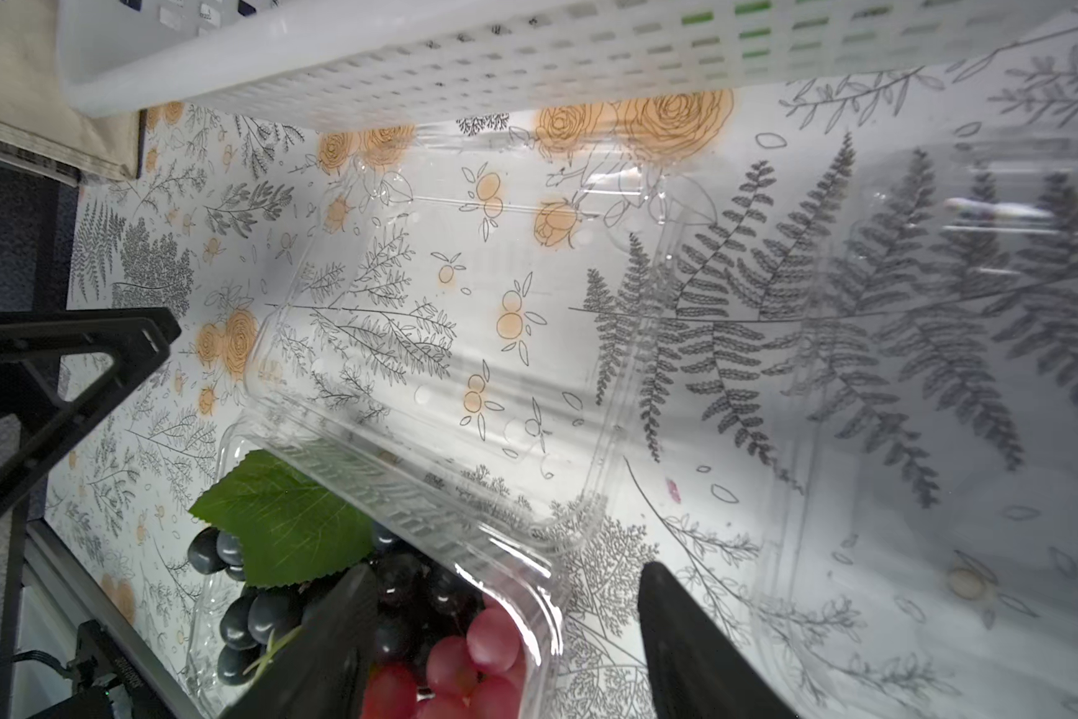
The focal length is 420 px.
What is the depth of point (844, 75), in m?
0.125
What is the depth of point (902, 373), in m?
0.118
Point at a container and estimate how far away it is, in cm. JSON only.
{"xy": [924, 608], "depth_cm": 11.4}
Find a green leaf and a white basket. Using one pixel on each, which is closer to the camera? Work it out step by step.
Green leaf: pixel (303, 534), depth ≈ 16.8 cm
White basket: pixel (366, 49), depth ≈ 8.3 cm
Depths: 8.3 < 16.8
Closer: white basket
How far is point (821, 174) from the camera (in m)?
0.129
